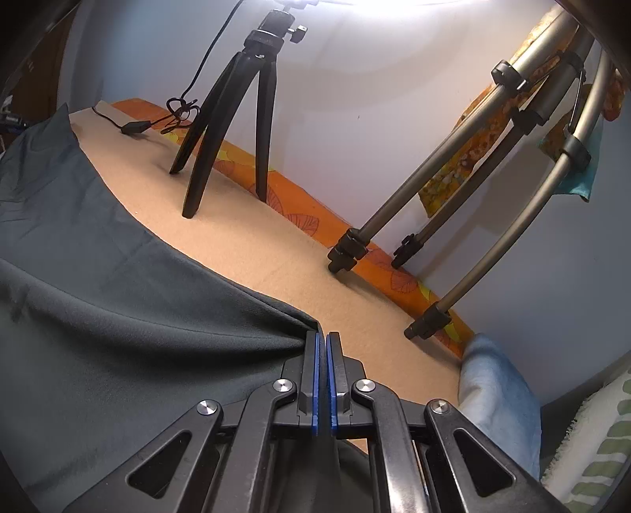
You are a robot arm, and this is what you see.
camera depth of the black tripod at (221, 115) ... 146 millimeters.
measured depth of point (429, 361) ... 218 millimeters.
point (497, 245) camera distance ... 154 millimeters.
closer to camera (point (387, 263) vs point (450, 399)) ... Point (450, 399).
